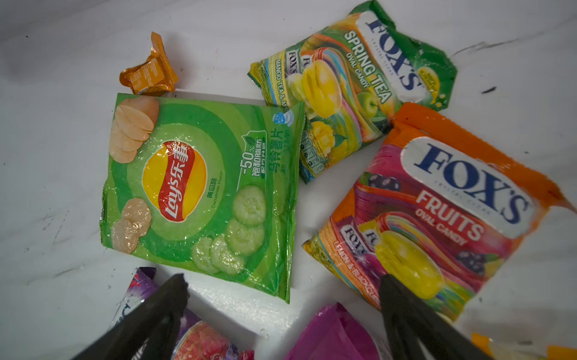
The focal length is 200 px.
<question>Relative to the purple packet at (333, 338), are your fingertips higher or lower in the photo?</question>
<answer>The fingertips are higher in the photo.</answer>
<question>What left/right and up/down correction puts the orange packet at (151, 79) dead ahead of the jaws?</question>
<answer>To aim the arm at the orange packet at (151, 79), jog it 6.1 in to the left and 2.9 in up.</answer>
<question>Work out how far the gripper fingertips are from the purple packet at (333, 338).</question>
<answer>The distance separating the purple packet at (333, 338) from the fingertips is 3.6 in.</answer>
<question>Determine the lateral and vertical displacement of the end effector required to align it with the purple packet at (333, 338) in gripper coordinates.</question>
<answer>The in-plane displacement from the gripper axis to the purple packet at (333, 338) amounts to 1.5 in to the right and 3.2 in down.</answer>
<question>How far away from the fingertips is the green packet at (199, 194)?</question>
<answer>The green packet at (199, 194) sits 5.6 in from the gripper's fingertips.</answer>
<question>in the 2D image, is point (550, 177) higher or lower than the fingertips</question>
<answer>Point (550, 177) is higher in the 2D image.</answer>
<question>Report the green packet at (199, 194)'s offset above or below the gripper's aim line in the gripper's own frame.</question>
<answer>The up/down offset of the green packet at (199, 194) from the tool axis, in the gripper frame, is 0.9 in down.</answer>
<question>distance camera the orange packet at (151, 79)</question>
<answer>The camera is separated from the orange packet at (151, 79) by 9.3 in.</answer>
